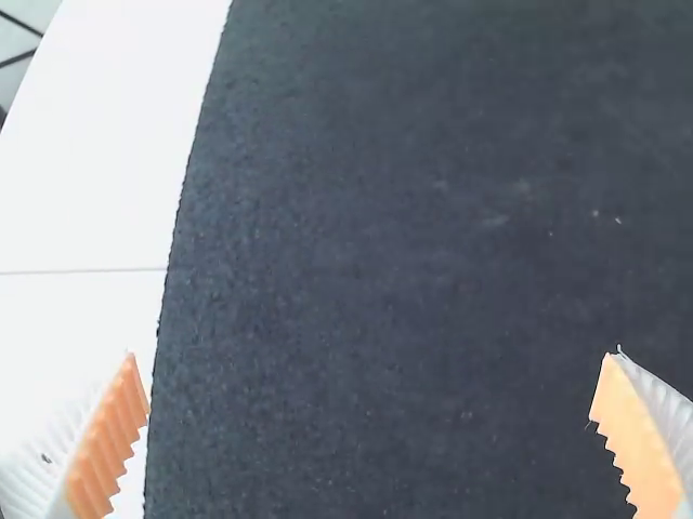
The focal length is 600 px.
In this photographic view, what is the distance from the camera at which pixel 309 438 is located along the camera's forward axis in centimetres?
33.7

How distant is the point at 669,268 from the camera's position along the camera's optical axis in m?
0.351

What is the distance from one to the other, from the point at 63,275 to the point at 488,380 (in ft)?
1.083

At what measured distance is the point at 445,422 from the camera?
0.333m

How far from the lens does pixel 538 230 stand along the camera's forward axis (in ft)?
1.220

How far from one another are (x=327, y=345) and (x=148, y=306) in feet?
0.452

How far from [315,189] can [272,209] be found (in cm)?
3.2

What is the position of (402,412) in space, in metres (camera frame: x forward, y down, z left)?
(0.338, 0.082, -0.017)

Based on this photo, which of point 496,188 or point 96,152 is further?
point 96,152

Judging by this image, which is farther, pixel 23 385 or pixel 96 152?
pixel 96 152

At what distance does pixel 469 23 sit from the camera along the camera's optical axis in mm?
451

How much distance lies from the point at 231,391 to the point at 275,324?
51 mm

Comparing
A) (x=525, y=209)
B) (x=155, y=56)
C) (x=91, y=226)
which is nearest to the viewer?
(x=525, y=209)

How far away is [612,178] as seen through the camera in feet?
1.249

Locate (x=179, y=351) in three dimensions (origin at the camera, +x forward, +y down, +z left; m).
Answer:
(0.367, 0.053, 0.126)

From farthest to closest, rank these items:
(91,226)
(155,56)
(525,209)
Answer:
(155,56)
(91,226)
(525,209)

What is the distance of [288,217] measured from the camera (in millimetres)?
396

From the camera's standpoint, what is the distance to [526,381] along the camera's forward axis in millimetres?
336

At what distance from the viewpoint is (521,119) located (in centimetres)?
40.7

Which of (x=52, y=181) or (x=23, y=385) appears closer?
(x=23, y=385)

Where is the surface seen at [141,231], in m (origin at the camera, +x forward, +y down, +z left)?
(0.422, -0.029, 0.175)

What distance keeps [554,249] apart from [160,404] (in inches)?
10.68

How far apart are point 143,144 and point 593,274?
360 mm
